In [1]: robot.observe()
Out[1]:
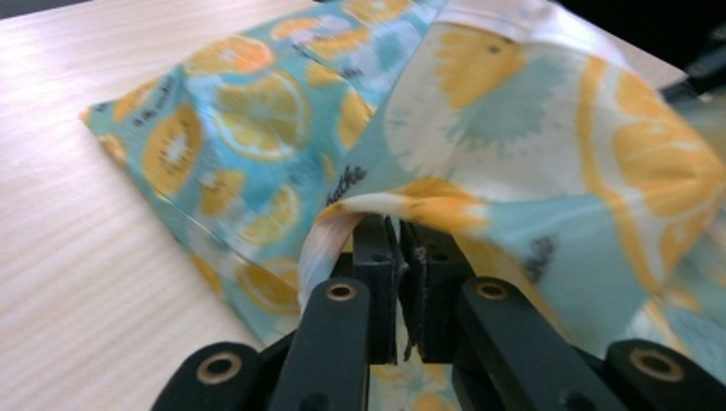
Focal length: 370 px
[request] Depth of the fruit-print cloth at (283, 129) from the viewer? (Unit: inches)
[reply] Close to 7.9 inches.
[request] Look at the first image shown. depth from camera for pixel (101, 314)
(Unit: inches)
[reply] Around 7.1 inches.
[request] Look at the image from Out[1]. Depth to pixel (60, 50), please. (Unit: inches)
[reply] I'd estimate 11.3 inches.
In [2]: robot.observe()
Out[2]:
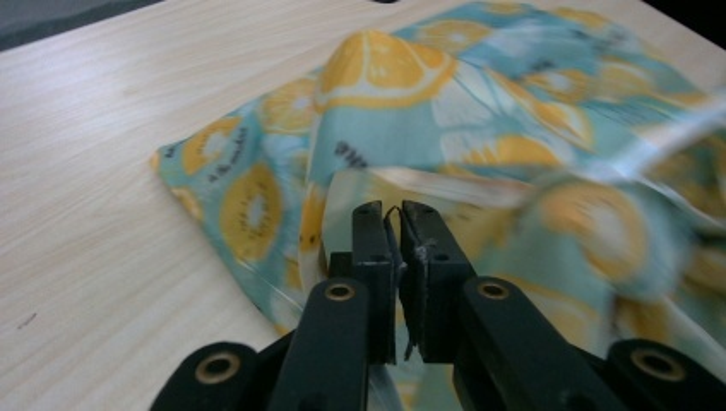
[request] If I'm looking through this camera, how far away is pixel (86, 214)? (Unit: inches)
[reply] The depth is 8.7 inches.
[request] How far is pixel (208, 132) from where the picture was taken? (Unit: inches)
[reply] That's 8.8 inches.
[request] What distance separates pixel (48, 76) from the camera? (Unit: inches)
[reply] It's roughly 10.5 inches from the lens.
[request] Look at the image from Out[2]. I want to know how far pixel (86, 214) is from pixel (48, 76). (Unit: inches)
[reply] Close to 5.0 inches.
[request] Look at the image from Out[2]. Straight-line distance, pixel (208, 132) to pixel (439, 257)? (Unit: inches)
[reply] Around 7.5 inches.
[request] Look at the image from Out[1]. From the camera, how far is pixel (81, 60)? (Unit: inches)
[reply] Pixel (81, 60) sits about 11.2 inches away.
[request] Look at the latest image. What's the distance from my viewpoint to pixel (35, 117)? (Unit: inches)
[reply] Looks like 9.8 inches.
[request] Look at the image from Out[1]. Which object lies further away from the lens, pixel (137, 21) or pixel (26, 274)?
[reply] Probably pixel (137, 21).
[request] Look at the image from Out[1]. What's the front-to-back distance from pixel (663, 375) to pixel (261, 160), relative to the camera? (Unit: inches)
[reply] Something like 5.6 inches.
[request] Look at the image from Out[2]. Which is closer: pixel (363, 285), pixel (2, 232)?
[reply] Closer: pixel (363, 285)
